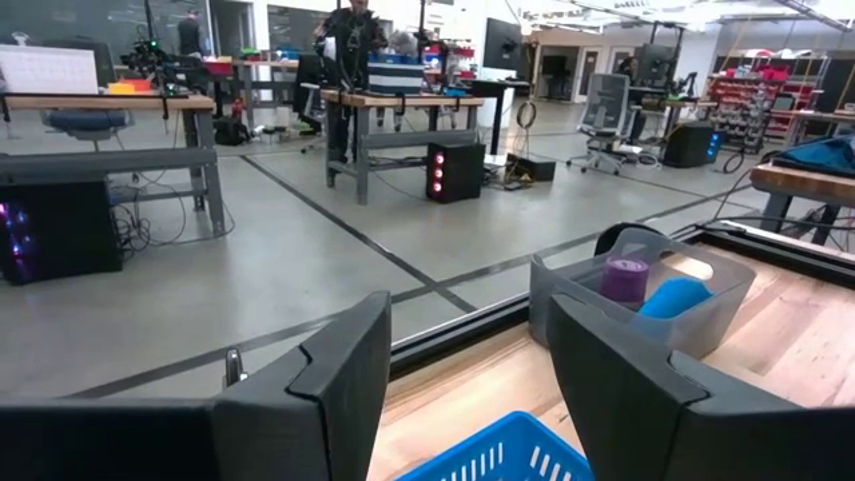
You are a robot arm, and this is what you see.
Determine how far the end effector tips are from the blue roll at column 675, row 297. Roughly is fine. Use a full sentence.
The gap from the gripper tips to the blue roll at column 675, row 297 is around 0.34 m.

How deep is the purple roll at column 624, row 279 relative to the fingertips, in the gripper's pointing direction? Roughly is fine. Use a full sentence.
Moving straight along its axis, the tool tip reaches the level of the purple roll at column 624, row 279 after 0.32 m.

Relative to the hand, does the purple roll at column 624, row 279 fall on the left or right? Use a full sentence.
Relative to my fingers, the purple roll at column 624, row 279 is on my right.

